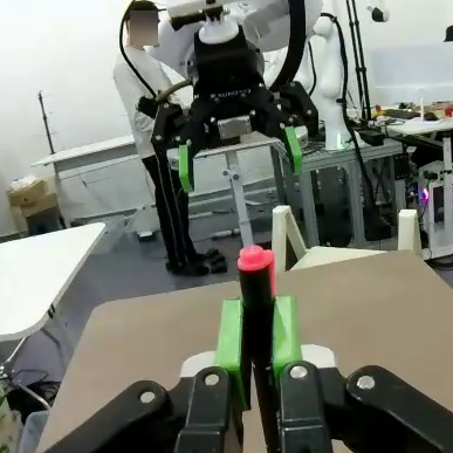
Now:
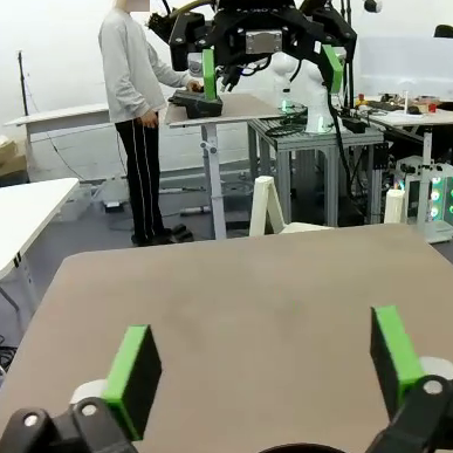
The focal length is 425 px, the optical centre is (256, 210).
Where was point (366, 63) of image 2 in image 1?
[380, 74]
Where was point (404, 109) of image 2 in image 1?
[421, 116]
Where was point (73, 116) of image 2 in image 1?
[98, 151]
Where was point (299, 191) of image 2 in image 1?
[326, 205]
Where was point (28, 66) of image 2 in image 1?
[50, 104]
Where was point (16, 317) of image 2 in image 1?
[58, 352]
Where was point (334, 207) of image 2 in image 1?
[359, 221]
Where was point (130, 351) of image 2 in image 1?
hidden
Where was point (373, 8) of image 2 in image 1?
[381, 18]
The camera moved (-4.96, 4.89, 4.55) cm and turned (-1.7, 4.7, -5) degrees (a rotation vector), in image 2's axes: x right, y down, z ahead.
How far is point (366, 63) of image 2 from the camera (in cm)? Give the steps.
Match in image 1: (380, 74)
Lens distortion: too large to triangulate
Depth by eye ≈ 244.6 cm
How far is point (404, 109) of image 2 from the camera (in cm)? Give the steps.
Match in image 1: (421, 116)
Lens distortion: too large to triangulate
Depth by eye ≈ 243.9 cm
